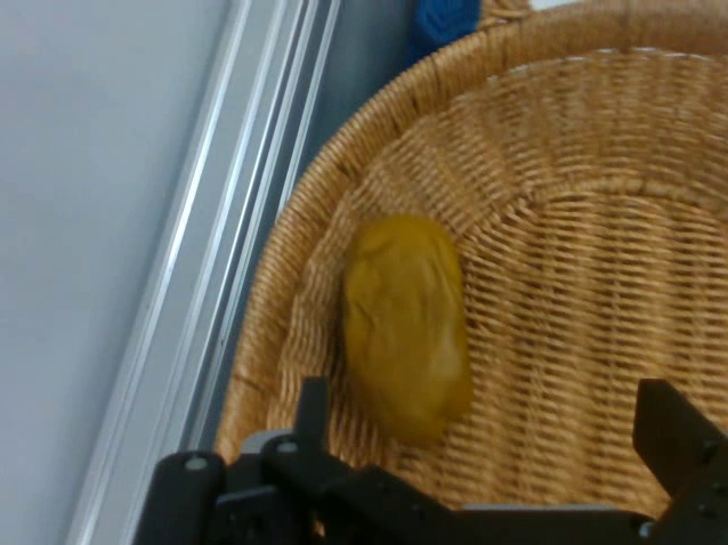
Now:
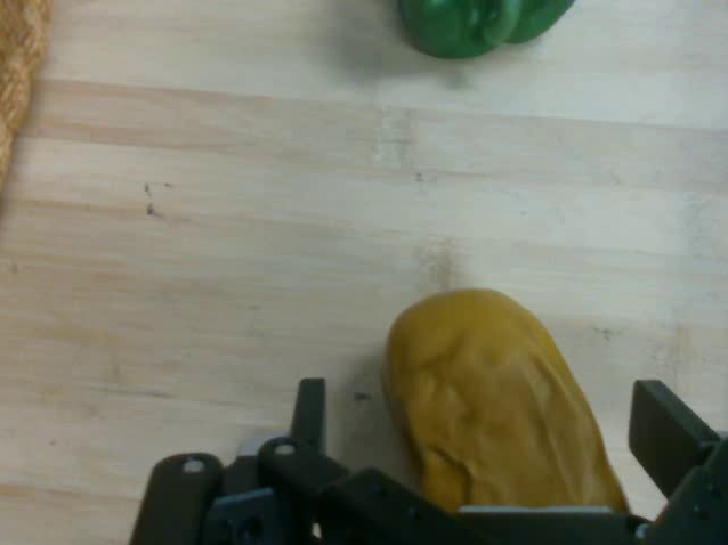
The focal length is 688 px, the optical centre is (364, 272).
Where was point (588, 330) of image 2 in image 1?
out of view
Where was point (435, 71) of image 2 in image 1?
out of view
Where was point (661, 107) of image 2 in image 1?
out of view
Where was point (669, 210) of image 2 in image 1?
out of view
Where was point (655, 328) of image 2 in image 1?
out of view
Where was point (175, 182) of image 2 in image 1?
out of view
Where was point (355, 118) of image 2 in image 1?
out of view
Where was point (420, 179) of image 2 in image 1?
out of view
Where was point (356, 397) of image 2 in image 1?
out of view
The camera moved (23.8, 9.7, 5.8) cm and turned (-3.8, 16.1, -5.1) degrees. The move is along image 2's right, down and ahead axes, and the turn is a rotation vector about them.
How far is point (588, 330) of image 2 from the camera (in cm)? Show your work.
Same point in image 1: out of view, so can't triangulate
Depth ≈ 22.4 cm
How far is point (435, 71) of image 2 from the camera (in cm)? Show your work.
Same point in image 1: out of view, so can't triangulate
Depth ≈ 24.9 cm
